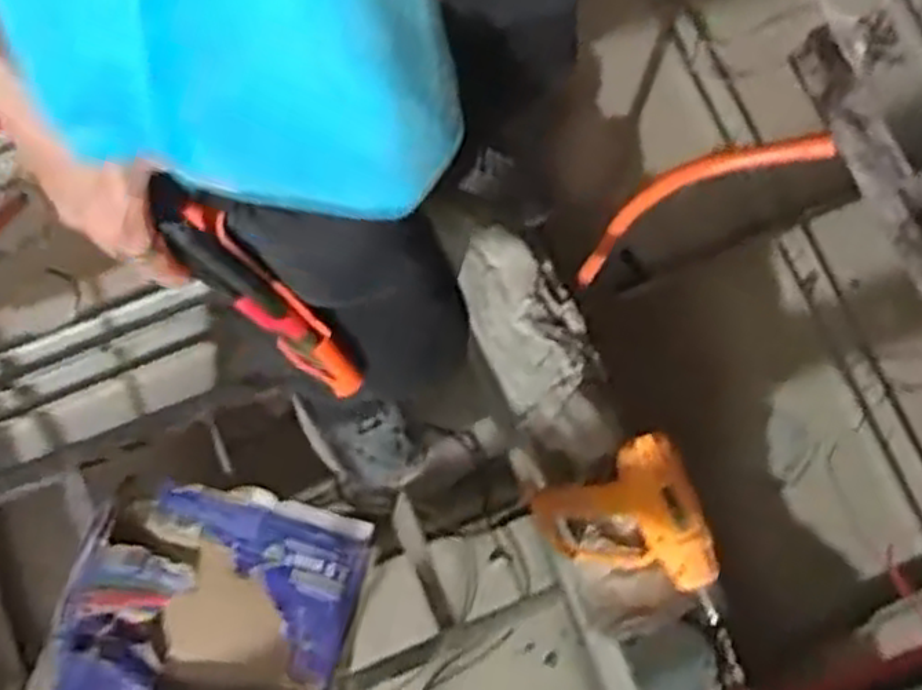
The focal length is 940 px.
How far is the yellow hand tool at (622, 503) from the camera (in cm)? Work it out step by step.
Edge pixels: (625, 443), (705, 588)
Actual size across the view ≈ 21.3 cm
Apparent size = √((705 - 625)² + (588 - 443)²) = 166 px
Depth = focal length · actual size / apparent size = 940 · 21.3 / 166 = 120.6 cm
